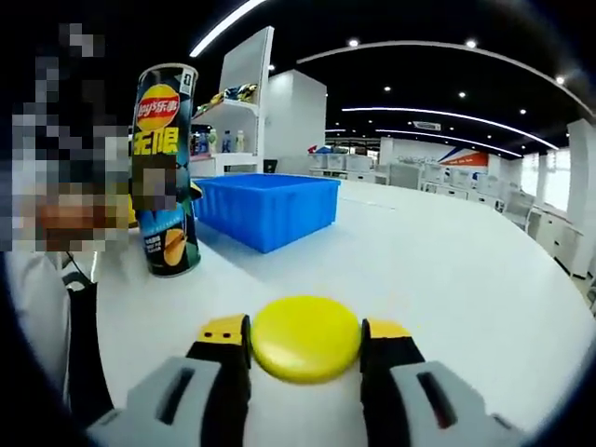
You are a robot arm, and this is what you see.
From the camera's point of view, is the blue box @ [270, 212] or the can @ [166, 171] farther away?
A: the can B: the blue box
B
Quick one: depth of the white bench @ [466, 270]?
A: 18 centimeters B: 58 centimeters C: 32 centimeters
A
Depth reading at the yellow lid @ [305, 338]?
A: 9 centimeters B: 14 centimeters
A
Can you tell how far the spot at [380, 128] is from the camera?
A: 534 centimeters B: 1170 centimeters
A
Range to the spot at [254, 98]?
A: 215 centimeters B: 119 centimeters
B
